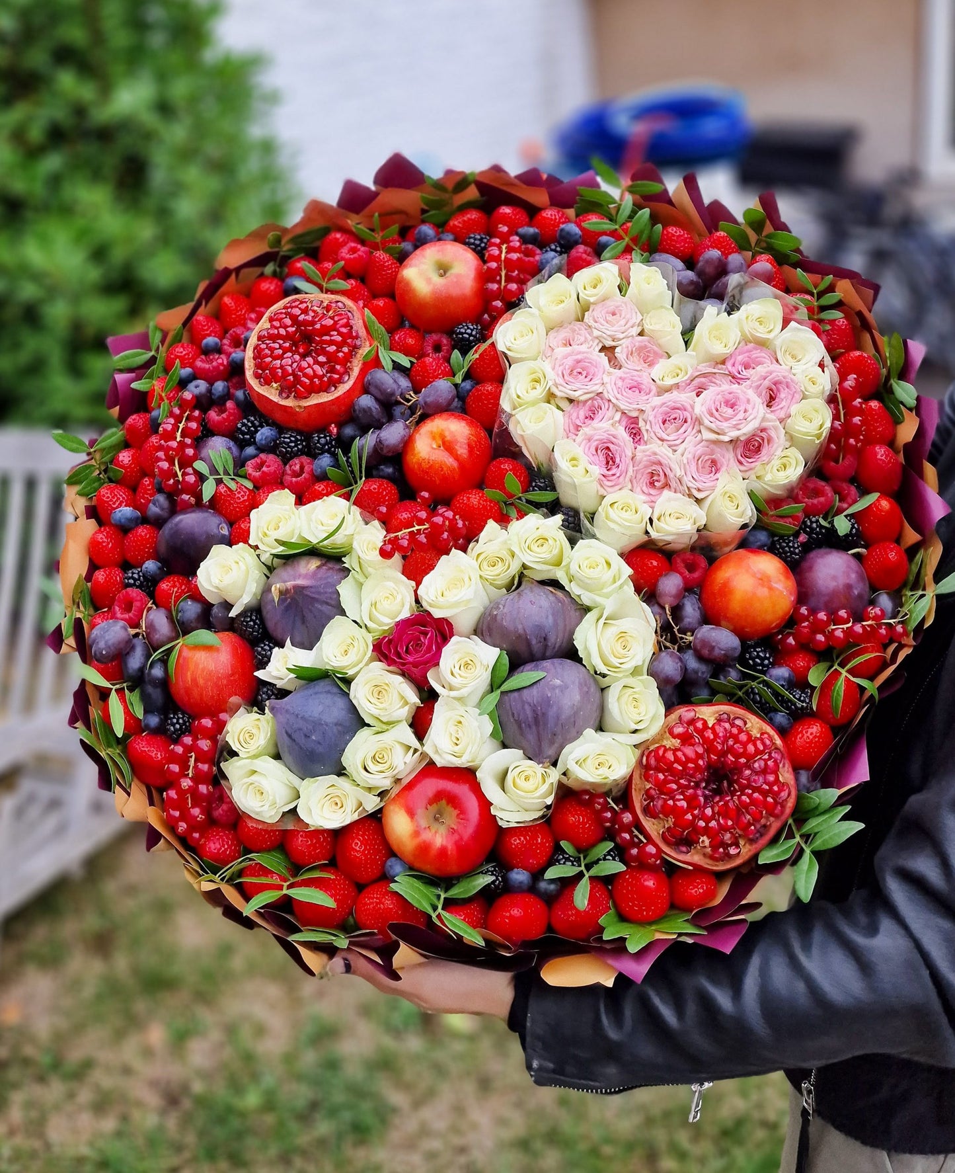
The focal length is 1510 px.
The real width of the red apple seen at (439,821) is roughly 6.5 cm.
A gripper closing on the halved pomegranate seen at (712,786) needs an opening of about 9.3 cm.
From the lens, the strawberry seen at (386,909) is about 86.4 cm away.
